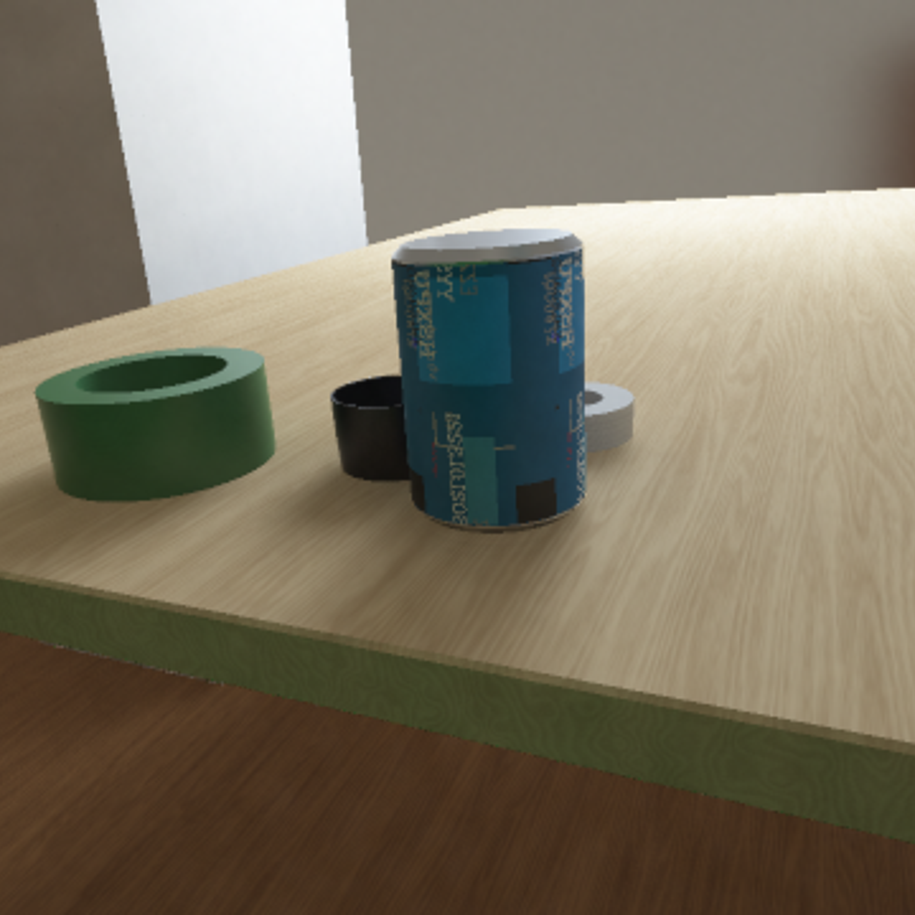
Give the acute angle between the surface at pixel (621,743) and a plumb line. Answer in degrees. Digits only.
0
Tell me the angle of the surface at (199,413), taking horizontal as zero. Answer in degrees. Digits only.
90
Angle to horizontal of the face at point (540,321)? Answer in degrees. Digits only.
90
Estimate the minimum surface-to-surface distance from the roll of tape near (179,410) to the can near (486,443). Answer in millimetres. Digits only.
94
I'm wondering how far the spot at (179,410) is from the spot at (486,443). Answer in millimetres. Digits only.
153
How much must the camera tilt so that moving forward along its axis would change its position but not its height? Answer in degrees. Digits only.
20
